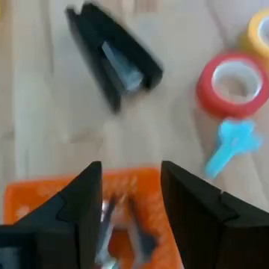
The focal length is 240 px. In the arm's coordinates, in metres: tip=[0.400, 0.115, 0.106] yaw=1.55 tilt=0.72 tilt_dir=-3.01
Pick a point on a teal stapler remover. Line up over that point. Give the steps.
Teal stapler remover: pixel (233, 146)
Where the gripper would land: (142, 196)
Error right in the image ~ 0.073 m
Error up in the image ~ 0.039 m
Image right, in the arm's axes = (cos(yaw), sin(yaw)) = (cos(1.55), sin(1.55)) = (0.021, 1.000)
Image up, in the arm's axes = (-sin(yaw), cos(yaw)) = (-1.000, 0.021)
Move = error right * image right + error up * image up = 0.073 * (0.021, 1.000) + 0.039 * (-1.000, 0.021) = (-0.037, 0.074) m
New position = tip + move = (0.400, 0.115) + (-0.037, 0.074) = (0.363, 0.189) m
Distance to move = sqrt((-0.037)**2 + 0.074**2) = 0.083 m
Lined up already (within 0.02 m)? 0.083 >= 0.02, so no
